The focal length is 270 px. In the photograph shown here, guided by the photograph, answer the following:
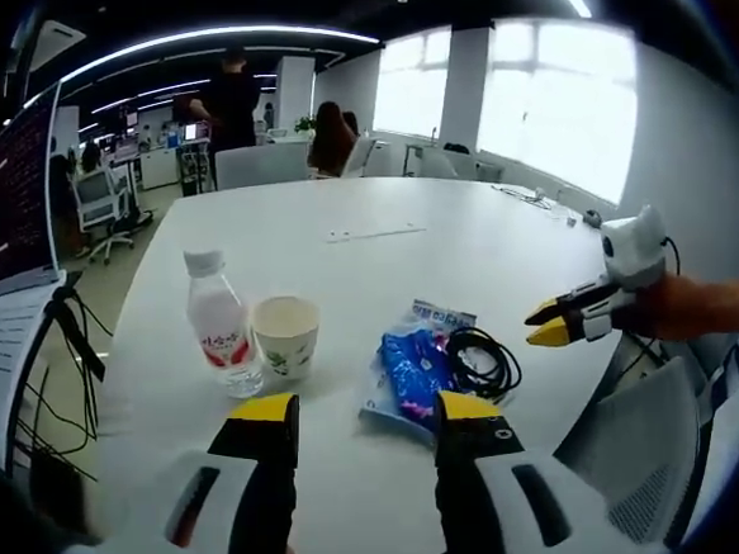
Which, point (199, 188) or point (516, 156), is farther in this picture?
point (199, 188)

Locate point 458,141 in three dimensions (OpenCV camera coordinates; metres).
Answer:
(1.087, -1.658, 2.842)

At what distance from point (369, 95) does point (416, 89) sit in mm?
1350

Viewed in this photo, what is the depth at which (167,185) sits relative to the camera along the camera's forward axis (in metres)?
4.047

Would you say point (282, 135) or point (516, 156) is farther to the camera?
point (282, 135)

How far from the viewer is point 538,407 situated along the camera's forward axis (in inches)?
10.48

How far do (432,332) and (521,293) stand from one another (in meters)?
0.273

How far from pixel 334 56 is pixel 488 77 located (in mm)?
4166

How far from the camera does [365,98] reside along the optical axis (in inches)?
171.75

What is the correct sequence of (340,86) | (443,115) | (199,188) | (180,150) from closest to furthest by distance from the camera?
1. (443,115)
2. (199,188)
3. (180,150)
4. (340,86)

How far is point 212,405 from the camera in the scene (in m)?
0.236

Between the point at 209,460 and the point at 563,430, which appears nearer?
the point at 209,460

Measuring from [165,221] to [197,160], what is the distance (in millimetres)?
3447

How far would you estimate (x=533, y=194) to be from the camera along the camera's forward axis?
5.411 ft

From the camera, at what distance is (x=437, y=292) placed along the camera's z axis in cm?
47.0

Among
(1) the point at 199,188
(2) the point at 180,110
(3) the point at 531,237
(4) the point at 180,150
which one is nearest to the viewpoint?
(3) the point at 531,237

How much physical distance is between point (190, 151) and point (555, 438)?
4988 mm

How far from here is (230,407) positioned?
0.789 feet

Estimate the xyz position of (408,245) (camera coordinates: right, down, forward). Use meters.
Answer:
(0.093, -0.075, 0.622)

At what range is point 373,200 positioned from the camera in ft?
2.969

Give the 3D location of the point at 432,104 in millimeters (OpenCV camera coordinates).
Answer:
(898, -2427, 3125)

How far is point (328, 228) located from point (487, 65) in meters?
3.048

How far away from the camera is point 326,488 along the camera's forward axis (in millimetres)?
184
